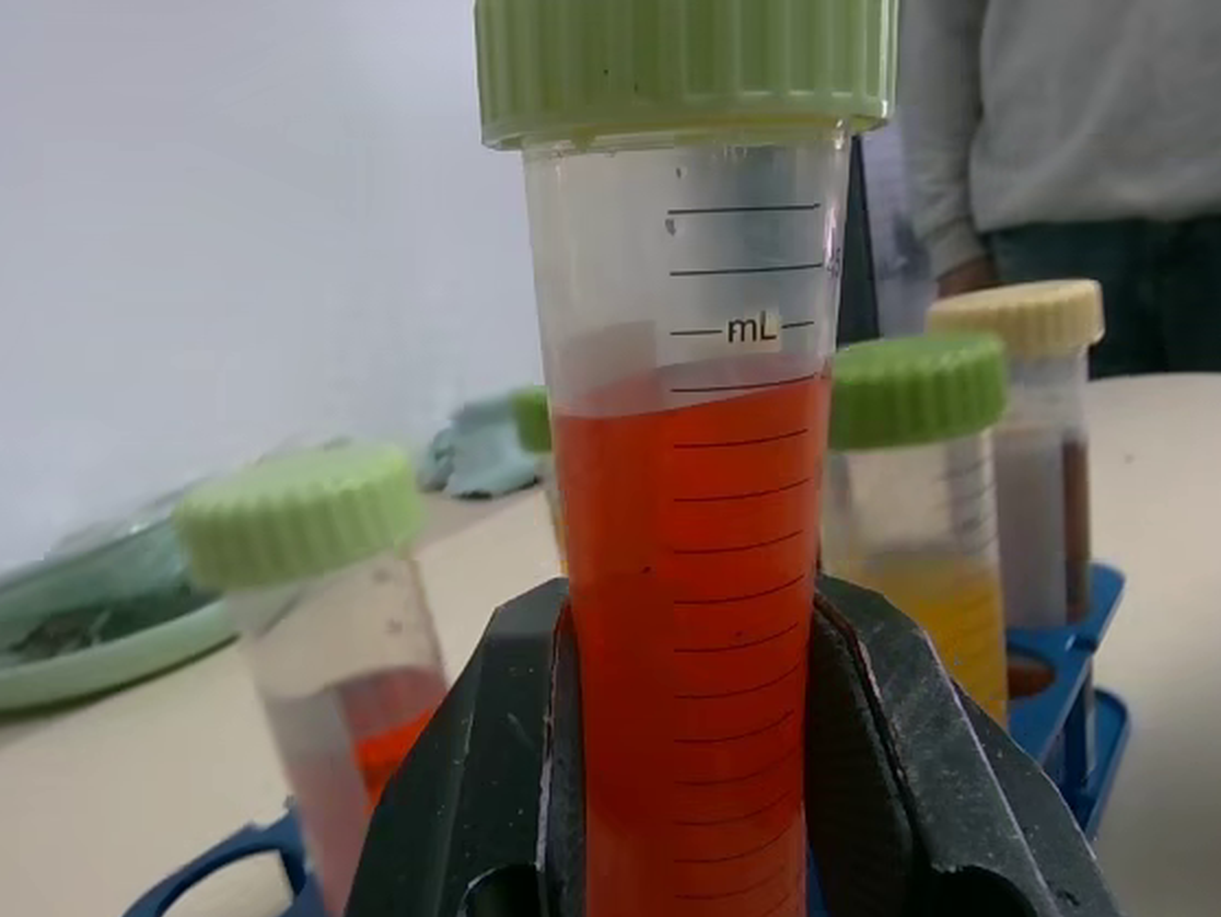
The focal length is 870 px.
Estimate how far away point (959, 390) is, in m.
0.13
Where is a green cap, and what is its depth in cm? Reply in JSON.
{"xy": [300, 515], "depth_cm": 12.4}
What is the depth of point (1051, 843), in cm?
6.0
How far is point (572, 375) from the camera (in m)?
0.08
